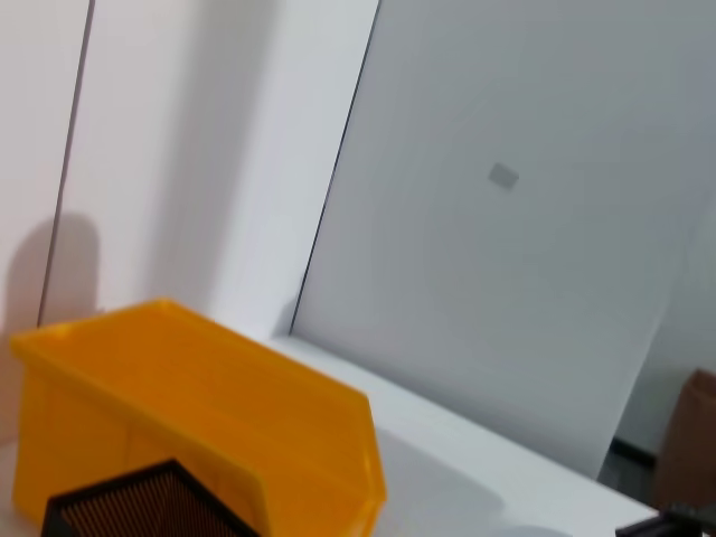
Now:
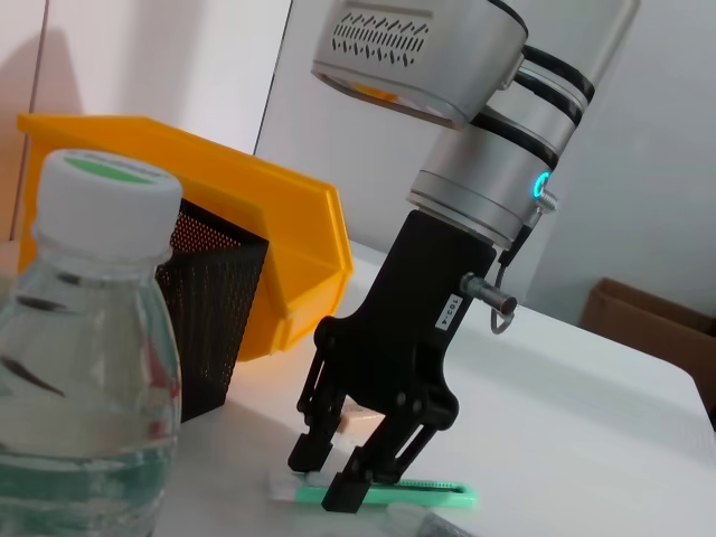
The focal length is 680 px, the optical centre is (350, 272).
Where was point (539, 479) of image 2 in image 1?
out of view
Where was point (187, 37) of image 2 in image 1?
[227, 196]
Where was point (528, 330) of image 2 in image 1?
[604, 527]
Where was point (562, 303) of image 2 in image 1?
[650, 398]
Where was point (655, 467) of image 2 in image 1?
out of view
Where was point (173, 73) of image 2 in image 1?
[212, 233]
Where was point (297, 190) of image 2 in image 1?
[324, 400]
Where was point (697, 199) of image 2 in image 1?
out of view
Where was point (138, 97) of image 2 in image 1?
[170, 265]
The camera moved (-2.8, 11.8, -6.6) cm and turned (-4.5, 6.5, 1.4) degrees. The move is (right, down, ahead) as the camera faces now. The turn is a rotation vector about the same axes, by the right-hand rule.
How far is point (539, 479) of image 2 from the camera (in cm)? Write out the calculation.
Same point in image 1: out of view, so can't triangulate
Depth by eye ≈ 45.2 cm
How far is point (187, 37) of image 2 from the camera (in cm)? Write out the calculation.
Same point in image 1: (227, 196)
Lens distortion: small
Corrected for the turn = (227, 196) rotated by (4.5, -6.5, -1.4) degrees = (141, 142)
Disparity in y = 142 - 37 = 105 px
Pixels from centre = 142 - 272 = -130 px
Depth = (focal length · move down - pixels from centre · move ahead) / disparity = (680 · 11.8 - (-130) · (-6.6)) / 105 = (8024 - 858) / 105 = 7166 / 105 = 68.2 cm
